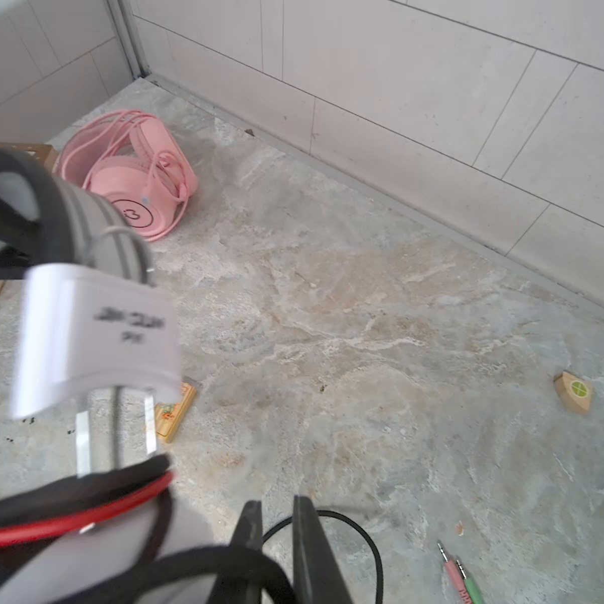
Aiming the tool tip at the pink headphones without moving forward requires 147mm to the left and 47mm up.
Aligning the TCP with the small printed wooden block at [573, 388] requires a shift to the right.
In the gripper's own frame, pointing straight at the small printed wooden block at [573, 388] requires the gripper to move down.
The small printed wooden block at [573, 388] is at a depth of 363mm.
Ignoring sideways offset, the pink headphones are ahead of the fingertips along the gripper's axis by 369mm.
